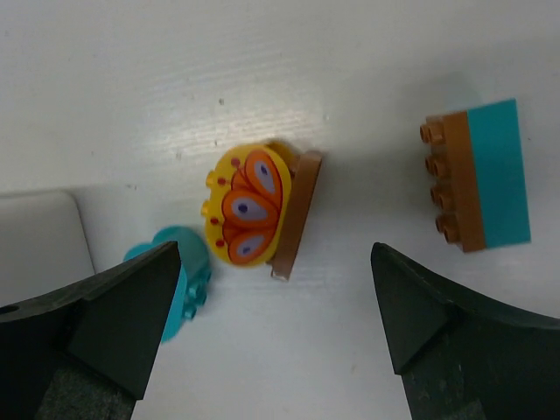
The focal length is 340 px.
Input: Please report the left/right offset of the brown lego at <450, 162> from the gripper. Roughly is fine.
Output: Something like 8 centimetres to the right.
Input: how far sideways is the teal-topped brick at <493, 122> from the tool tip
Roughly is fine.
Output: My estimate is 9 centimetres to the right.
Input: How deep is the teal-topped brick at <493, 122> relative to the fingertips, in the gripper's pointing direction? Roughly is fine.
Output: 4 centimetres.
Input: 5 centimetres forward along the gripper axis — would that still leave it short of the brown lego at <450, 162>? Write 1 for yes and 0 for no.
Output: 0
